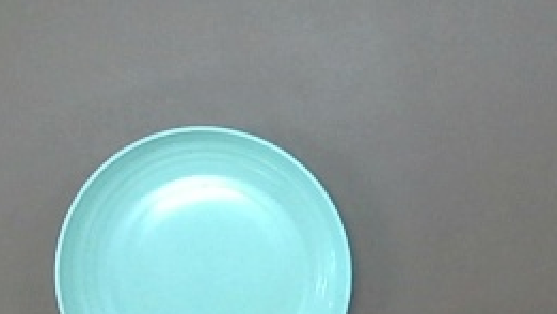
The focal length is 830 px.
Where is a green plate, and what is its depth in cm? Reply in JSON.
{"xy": [203, 274], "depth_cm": 56.8}
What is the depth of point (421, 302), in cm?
57.2
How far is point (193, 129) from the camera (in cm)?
54.3
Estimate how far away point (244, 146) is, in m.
0.548
